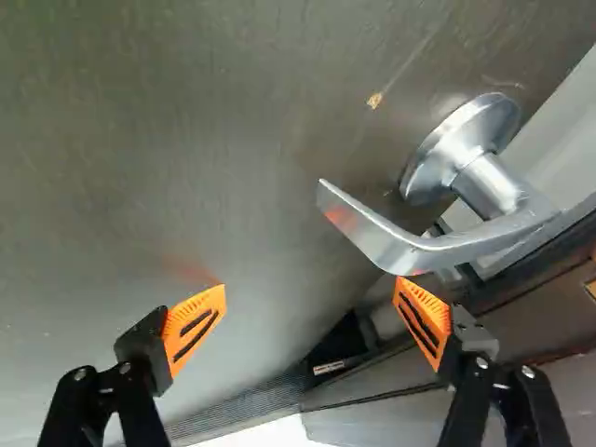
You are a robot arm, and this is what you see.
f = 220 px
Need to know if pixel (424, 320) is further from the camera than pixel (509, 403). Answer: yep
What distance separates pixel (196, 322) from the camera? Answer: The z-distance from the camera to pixel (196, 322) is 0.142 m.
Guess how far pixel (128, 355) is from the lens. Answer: The estimated depth of pixel (128, 355) from the camera is 0.101 m.
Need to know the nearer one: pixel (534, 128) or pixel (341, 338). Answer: Of pixel (534, 128) and pixel (341, 338), the shallower in depth is pixel (534, 128).
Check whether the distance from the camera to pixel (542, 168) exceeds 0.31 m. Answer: yep
